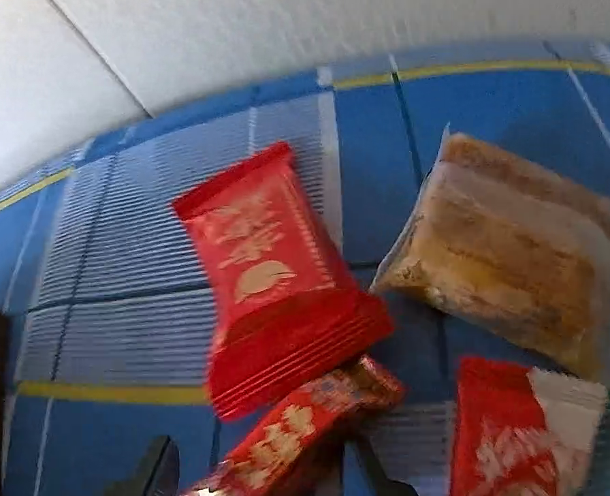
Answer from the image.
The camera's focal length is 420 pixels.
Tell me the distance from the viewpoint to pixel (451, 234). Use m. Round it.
Its depth is about 0.12 m.

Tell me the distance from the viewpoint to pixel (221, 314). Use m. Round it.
Its depth is about 0.13 m.

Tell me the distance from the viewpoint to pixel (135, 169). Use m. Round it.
Its depth is about 0.23 m.

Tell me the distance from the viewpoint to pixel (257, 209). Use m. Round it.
Its depth is about 0.16 m.

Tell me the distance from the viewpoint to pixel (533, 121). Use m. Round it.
Its depth is about 0.16 m.

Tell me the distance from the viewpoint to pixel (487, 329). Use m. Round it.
Its depth is about 0.12 m.

